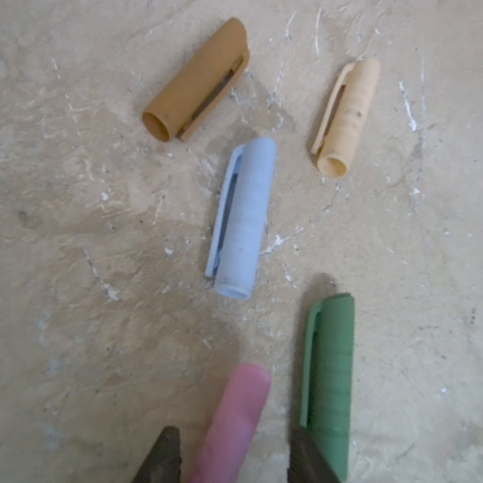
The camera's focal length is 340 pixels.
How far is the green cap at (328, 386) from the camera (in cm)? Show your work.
True span ≈ 1.7 cm
Edges: (302, 385), (351, 387)
Span in the image = sqrt((351 - 302)^2 + (387 - 385)^2) = 49 px
Depth = focal length * true span / span in the image = 340 * 1.7 / 49 = 11.8 cm
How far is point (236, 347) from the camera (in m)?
0.117
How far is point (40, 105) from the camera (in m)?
0.116
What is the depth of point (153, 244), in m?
0.117
